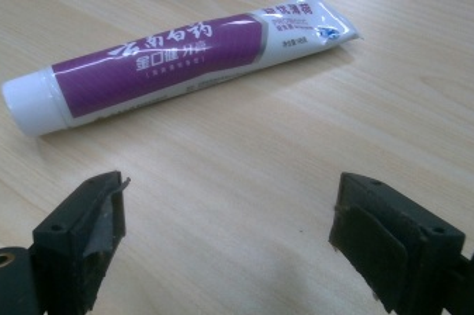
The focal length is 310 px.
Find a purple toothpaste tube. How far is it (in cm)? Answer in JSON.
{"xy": [177, 59], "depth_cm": 15.0}
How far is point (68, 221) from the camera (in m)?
0.07
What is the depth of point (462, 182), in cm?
15.0
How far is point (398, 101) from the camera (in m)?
0.17
